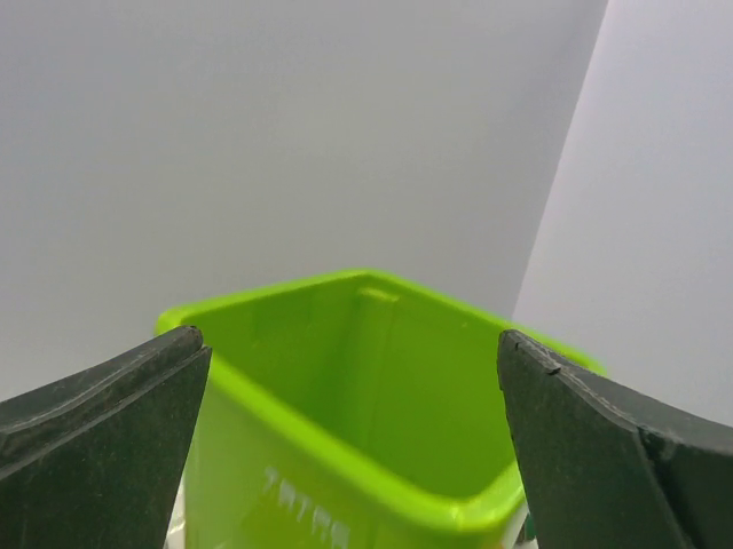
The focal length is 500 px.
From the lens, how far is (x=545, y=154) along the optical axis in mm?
981

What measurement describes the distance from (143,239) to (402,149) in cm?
41.8

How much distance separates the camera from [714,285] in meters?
0.772

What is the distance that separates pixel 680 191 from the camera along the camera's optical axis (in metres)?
0.815

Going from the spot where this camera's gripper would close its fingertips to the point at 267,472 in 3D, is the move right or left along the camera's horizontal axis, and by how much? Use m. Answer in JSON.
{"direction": "left", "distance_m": 0.061}

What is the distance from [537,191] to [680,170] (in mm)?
258

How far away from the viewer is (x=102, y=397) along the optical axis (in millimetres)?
91

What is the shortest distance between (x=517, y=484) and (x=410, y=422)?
0.311 meters

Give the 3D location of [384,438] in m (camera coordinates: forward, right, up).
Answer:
(0.600, 0.022, -0.200)

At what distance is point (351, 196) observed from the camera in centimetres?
79.5

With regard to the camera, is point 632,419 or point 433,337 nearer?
point 632,419

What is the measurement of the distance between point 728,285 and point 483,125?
0.465 meters

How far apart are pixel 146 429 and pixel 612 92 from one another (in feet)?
3.362

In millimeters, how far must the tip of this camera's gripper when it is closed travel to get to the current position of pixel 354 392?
476

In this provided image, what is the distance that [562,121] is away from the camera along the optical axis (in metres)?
0.970

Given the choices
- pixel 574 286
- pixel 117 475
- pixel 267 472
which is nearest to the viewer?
pixel 117 475

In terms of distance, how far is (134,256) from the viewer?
0.661 meters

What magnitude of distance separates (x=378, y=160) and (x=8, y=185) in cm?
49.5

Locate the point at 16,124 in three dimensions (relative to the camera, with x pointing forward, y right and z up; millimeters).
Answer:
(546, -389, 167)

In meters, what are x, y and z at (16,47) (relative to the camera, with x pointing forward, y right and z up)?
(0.523, -0.372, 0.241)

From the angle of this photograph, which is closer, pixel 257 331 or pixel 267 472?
pixel 267 472

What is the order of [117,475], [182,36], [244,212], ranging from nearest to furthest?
[117,475] < [182,36] < [244,212]

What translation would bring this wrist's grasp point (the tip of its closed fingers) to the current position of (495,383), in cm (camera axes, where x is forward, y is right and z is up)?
(36.2, 13.9, -9.4)

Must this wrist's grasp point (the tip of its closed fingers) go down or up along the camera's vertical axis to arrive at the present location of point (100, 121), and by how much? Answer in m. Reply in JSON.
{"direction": "up", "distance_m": 0.200}

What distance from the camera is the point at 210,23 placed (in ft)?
1.985

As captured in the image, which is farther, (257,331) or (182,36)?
(182,36)

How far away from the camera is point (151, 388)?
0.361ft
